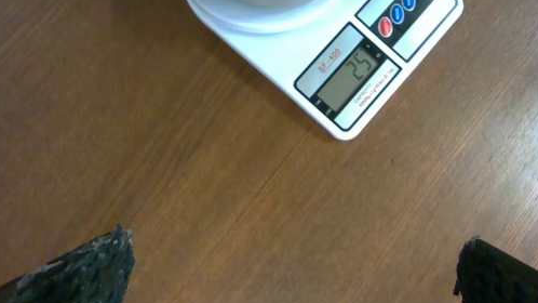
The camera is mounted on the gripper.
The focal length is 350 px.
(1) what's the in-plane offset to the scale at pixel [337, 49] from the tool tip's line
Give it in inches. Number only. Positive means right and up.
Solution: [1.1, 0.4]
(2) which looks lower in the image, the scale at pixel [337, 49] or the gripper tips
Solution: the gripper tips
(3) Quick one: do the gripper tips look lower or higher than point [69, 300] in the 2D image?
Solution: higher
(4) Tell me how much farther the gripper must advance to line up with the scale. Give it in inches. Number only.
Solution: 8.0
